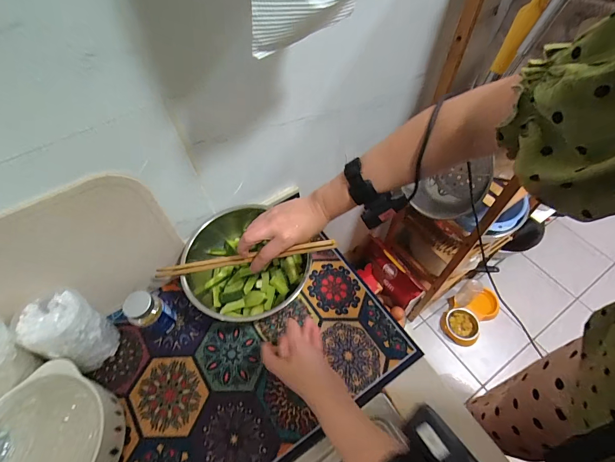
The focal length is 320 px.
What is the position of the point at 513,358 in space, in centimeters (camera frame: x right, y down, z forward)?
(76.6, 47.2, 118.4)

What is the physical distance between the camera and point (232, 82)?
0.40 metres

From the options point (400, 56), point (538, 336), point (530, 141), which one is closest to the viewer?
point (530, 141)

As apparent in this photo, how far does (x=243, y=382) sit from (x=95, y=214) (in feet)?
1.07

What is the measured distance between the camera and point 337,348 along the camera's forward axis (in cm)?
52.1

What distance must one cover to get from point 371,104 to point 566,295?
4.299ft

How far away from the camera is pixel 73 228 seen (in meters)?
0.42

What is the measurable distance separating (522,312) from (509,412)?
2.933 ft

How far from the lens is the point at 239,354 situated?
520mm

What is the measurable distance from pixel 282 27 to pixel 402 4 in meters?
0.31

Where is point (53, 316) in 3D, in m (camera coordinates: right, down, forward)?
(-0.361, 0.121, 0.452)

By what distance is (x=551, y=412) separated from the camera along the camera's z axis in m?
0.55

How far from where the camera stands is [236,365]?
0.51 metres

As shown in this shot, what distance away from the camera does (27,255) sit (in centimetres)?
41.1

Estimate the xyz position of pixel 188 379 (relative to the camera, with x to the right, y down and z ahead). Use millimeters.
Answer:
(-187, 233, 500)

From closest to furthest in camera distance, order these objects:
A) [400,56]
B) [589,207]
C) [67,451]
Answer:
[589,207], [67,451], [400,56]

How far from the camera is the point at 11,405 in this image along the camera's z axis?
0.41 m

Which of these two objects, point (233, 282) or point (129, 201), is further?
point (233, 282)

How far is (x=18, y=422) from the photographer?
1.349 ft

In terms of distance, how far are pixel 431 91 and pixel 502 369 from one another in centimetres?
106.0

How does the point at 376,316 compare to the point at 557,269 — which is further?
the point at 557,269

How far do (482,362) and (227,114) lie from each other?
1.26 meters

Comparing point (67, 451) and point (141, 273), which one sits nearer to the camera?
point (67, 451)
